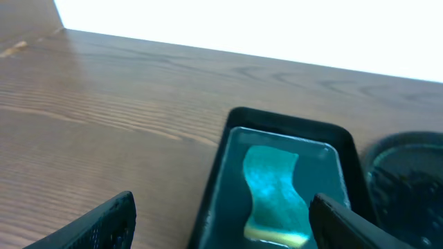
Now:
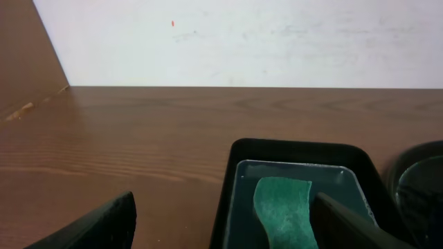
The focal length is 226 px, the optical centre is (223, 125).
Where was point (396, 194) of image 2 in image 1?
[369, 173]
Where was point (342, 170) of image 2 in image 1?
[326, 147]
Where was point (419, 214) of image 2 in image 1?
[383, 191]
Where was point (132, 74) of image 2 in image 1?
[132, 24]
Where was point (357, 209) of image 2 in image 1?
[333, 183]
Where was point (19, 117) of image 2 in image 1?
[11, 56]
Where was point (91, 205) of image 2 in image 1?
[92, 152]
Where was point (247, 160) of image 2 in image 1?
[241, 127]
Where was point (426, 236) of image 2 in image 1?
[384, 210]
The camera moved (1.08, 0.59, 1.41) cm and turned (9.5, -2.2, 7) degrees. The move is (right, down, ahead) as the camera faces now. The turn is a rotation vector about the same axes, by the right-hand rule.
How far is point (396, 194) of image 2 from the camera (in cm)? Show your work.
In image 1: (369, 173)
Lens distortion: small
Corrected for the turn = (369, 173) rotated by (-9.5, 2.2, -7) degrees = (396, 195)
Shift in y = 195 − 194 = 1 px, too small to triangulate
Depth by eye ≈ 28.8 cm
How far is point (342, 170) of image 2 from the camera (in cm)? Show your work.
In image 1: (326, 147)
Lens distortion: small
Corrected for the turn = (326, 147) rotated by (-9.5, 2.2, -7) degrees = (344, 172)
Shift in x = 344 − 342 = 2 px, too small to triangulate
Depth by eye ≈ 32.4 cm
